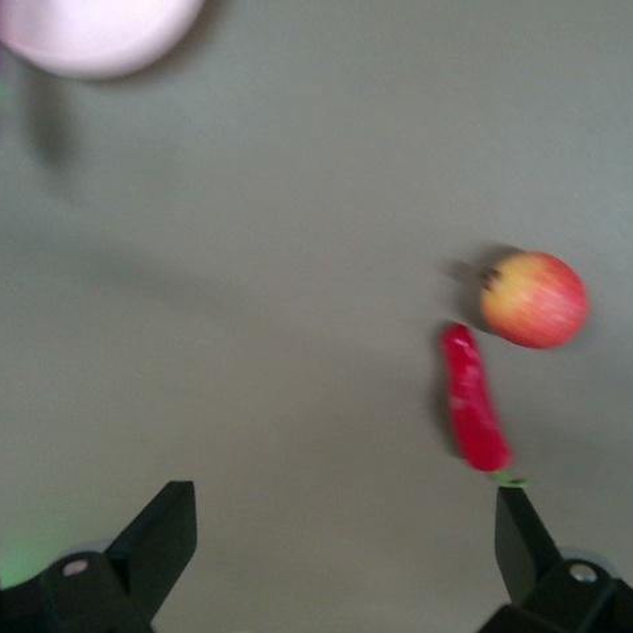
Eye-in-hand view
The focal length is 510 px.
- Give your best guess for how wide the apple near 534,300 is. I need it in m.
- 0.077 m
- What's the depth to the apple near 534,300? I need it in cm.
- 37.1 cm
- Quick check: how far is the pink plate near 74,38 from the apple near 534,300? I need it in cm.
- 38.3 cm
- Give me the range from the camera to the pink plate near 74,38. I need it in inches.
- 14.4 in
